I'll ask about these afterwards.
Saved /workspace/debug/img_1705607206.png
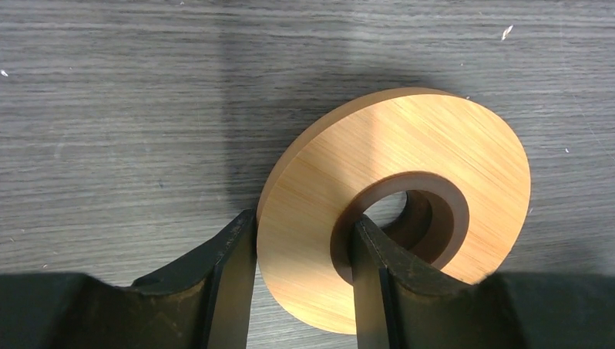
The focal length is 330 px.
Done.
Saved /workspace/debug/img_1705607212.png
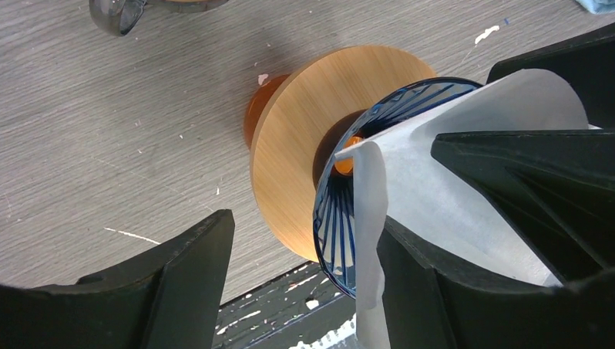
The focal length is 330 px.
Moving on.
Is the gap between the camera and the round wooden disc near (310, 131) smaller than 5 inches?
No.
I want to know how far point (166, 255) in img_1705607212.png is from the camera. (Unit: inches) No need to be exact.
Point (166, 255) in img_1705607212.png sits about 4 inches away.
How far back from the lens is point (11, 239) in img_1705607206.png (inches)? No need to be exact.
Approximately 5 inches.
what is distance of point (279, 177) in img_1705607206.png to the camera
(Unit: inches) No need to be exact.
I'd say 5 inches.
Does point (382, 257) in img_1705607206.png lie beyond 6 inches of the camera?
No.
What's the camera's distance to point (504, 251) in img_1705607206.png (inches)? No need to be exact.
Looks like 6 inches.
